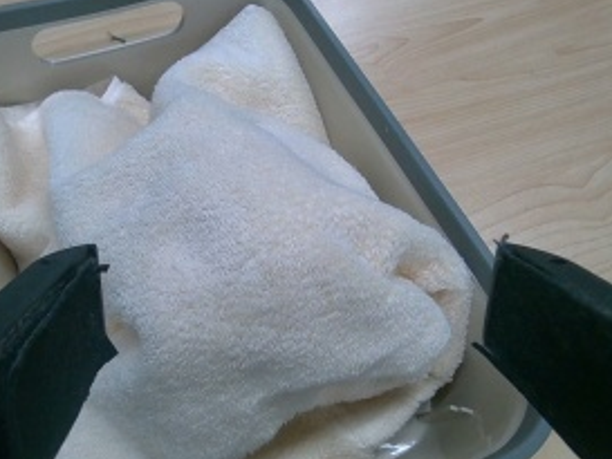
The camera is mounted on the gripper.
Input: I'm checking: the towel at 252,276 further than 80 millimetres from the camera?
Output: Yes.
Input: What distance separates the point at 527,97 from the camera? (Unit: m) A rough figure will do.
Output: Close to 0.38 metres.
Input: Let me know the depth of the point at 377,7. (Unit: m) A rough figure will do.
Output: That's 0.40 metres.
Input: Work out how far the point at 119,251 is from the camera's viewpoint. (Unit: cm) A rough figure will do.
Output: The point at 119,251 sits about 15 centimetres away.
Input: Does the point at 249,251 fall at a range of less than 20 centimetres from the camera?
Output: Yes.
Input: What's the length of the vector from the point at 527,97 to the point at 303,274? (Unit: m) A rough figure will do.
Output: They're about 0.30 metres apart.
